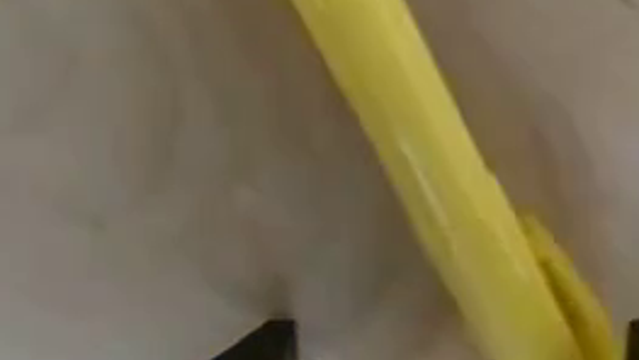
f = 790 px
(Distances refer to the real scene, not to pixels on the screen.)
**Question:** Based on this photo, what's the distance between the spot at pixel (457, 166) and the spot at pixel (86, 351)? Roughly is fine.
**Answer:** 56 mm

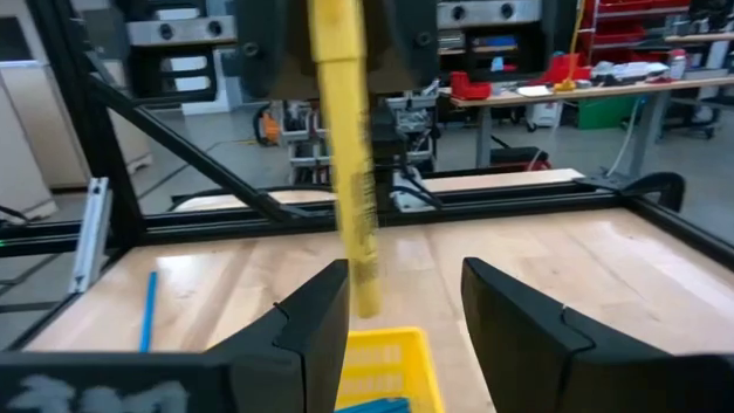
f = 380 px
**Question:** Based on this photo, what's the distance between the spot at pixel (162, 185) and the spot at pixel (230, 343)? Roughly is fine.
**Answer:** 3673 mm

